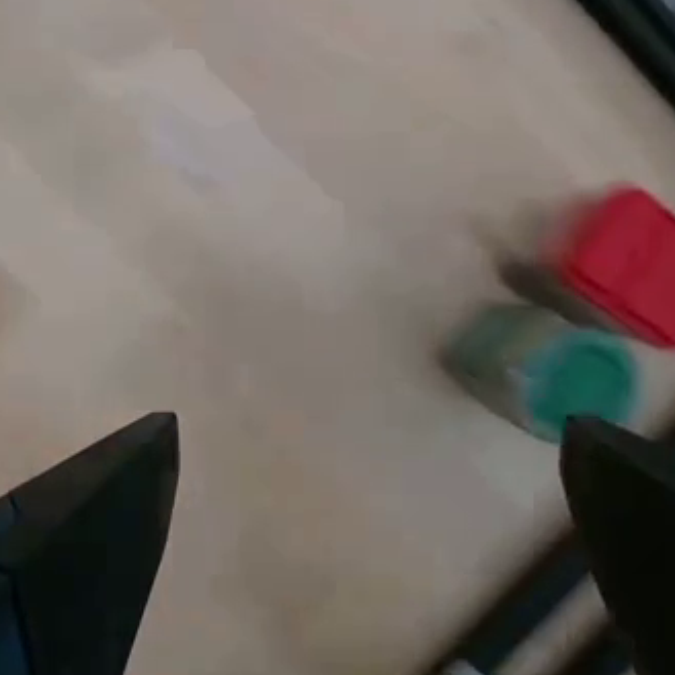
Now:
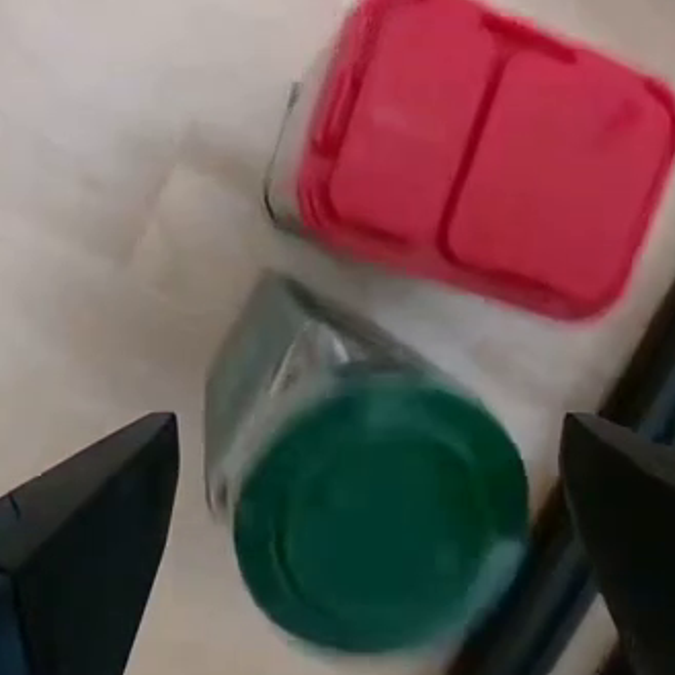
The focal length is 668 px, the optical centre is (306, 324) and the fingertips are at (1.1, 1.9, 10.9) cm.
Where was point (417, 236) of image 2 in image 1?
[611, 290]
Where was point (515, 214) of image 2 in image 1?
[653, 293]
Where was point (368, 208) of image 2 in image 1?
[594, 273]
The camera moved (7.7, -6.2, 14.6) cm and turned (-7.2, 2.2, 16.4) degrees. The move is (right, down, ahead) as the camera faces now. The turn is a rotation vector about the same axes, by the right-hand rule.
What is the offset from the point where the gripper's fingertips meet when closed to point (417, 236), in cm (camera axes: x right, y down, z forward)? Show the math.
Match in image 1: (611, 290)
Lens distortion: small
With the camera's turn undone = (611, 290) rotated by (7.2, -2.2, -16.4) degrees = (553, 125)
Shift in x = 553 - 417 = 136 px
Pixels from centre = 553 - 306 = 247 px
Depth = (focal length * move right - pixels from centre * move ahead) / shift = (668 * 7.7 - 247 * 14.6) / 136 = (5143.6 - 3606.2) / 136 = 1537.4 / 136 = 11.3 cm
Right of the camera = (x - centre x) * depth / focal length = (417 - 306) * 11.3 / 668 = 1.9 cm
Down from the camera = (y - centre y) * depth / focal length = (236 - 324) * 11.3 / 668 = -1.5 cm
Offset = (right, down, depth) - fingertips = (1.9, -1.5, 11.3) - (1.1, 1.9, 10.9) = (0.8, -3.4, 0.4) cm
If I closed now, would that point be between the fingertips? no
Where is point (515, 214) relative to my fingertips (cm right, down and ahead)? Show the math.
Match in image 1: (653, 293)
Lens distortion: small
With the camera's turn undone = (653, 293) rotated by (7.2, -2.2, -16.4) degrees = (594, 116)
Shift in y = 116 - 214 = -98 px
Pixels from centre = 116 - 324 = -208 px
Depth = (focal length * move down - pixels from centre * move ahead) / shift = (668 * (-6.2) - (-208) * 14.6) / (-98) = (-4141.6 - (-3036.8)) / (-98) = -1104.8 / (-98) = 11.3 cm
Right of the camera = (x - centre x) * depth / focal length = (515 - 306) * 11.3 / 668 = 3.5 cm
Down from the camera = (y - centre y) * depth / focal length = (214 - 324) * 11.3 / 668 = -1.9 cm
Offset = (right, down, depth) - fingertips = (3.5, -1.9, 11.3) - (1.1, 1.9, 10.9) = (2.4, -3.8, 0.4) cm
If I closed now, would that point be between the fingertips? no
